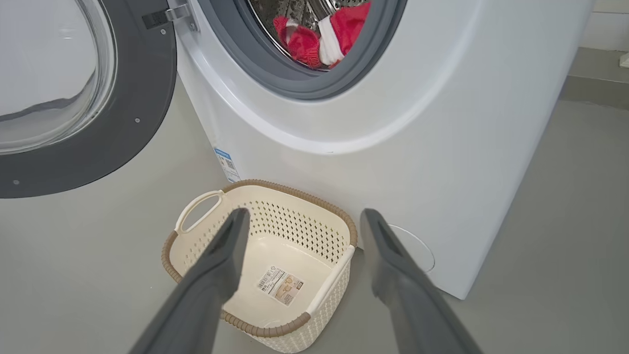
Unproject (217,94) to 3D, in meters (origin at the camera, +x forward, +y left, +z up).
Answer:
(0.487, 0.174, 0.149)

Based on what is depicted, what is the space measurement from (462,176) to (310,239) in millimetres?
310

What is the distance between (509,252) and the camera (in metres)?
0.493

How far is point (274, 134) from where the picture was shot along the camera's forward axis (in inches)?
18.38

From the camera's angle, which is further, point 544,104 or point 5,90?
point 5,90

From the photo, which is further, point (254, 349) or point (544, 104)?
point (254, 349)

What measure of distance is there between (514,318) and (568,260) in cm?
15.2

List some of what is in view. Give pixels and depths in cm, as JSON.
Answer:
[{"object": "lone washing machine", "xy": [444, 109], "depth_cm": 26.1}]

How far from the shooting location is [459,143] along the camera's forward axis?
0.273 metres

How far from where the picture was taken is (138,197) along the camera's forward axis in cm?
76.2

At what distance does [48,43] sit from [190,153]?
57.5cm

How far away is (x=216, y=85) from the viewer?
1.587 ft

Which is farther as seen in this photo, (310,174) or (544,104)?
(310,174)

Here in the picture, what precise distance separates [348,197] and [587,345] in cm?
37.0

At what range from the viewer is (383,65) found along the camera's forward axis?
0.957 feet

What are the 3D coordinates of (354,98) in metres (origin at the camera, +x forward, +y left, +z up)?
(0.340, -0.047, 0.095)

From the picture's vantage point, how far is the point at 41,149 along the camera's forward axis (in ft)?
1.267

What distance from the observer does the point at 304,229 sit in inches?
20.79
